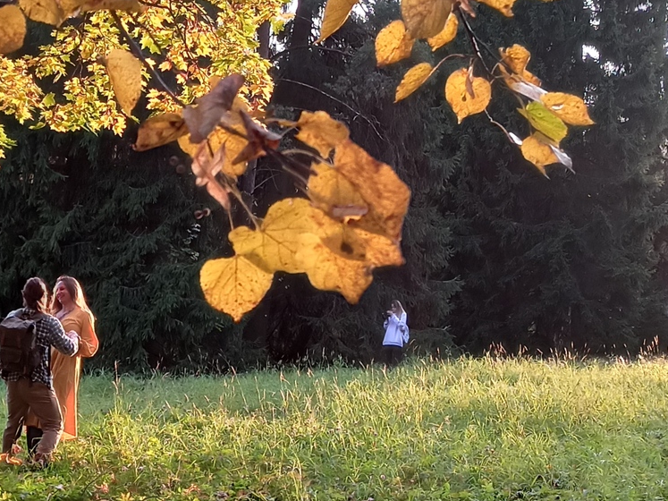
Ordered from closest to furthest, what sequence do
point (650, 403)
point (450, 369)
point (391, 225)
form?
1. point (391, 225)
2. point (650, 403)
3. point (450, 369)

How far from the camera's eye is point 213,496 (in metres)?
6.95

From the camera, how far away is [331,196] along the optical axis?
3.24 feet

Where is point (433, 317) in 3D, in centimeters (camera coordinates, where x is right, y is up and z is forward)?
(187, -134, 2103)

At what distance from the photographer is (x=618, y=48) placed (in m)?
24.0

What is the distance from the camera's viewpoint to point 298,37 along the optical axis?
765 inches

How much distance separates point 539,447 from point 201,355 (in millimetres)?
10482

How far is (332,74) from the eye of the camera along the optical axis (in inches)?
761

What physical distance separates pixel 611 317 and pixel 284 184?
9.16 m

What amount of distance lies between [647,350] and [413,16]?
2338 cm

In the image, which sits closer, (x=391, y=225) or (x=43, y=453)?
(x=391, y=225)

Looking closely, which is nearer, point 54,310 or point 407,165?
point 54,310

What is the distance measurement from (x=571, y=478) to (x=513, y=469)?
15.3 inches

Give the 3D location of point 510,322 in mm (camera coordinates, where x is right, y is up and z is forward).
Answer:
(3785, -1637, 24052)

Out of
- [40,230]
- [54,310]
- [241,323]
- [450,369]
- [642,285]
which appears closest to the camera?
[54,310]

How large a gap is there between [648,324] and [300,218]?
2435 centimetres

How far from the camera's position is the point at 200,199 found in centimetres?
1729

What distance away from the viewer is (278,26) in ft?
23.8

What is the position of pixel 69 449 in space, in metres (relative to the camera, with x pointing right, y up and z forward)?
(-2.18, -1.66, 8.13)

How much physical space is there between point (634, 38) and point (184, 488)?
19.5 meters

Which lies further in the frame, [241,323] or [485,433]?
[241,323]

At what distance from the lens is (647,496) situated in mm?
6658

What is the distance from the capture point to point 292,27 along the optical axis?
18.9 m
